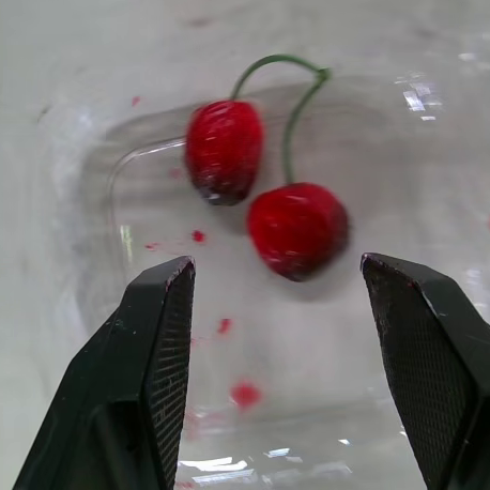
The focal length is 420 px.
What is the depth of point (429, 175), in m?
0.14
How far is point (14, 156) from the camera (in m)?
0.15
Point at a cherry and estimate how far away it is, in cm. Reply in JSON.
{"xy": [299, 221], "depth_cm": 12.4}
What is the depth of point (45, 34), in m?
0.14
